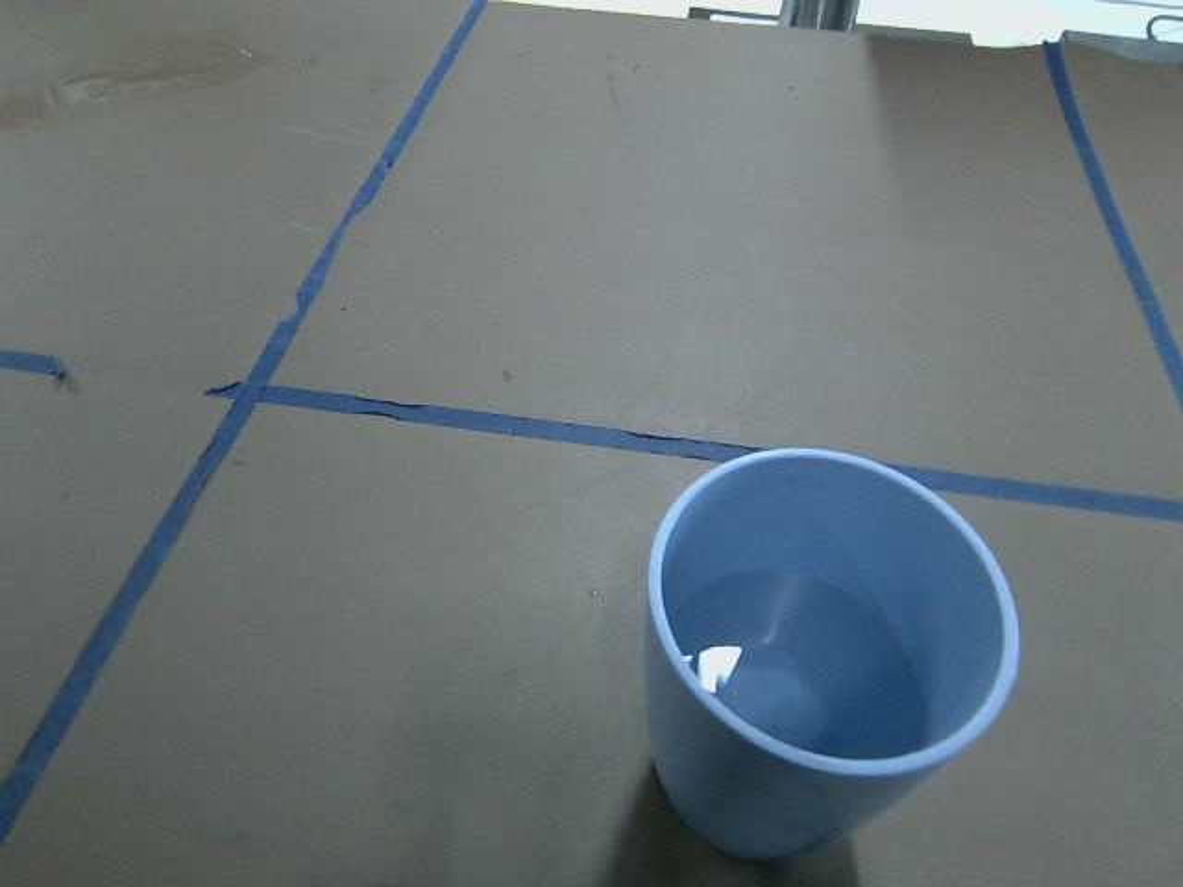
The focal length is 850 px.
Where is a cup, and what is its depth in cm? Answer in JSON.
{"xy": [832, 638], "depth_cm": 24.1}
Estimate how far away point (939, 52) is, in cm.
58.5
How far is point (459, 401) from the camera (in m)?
0.360
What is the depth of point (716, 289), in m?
0.413
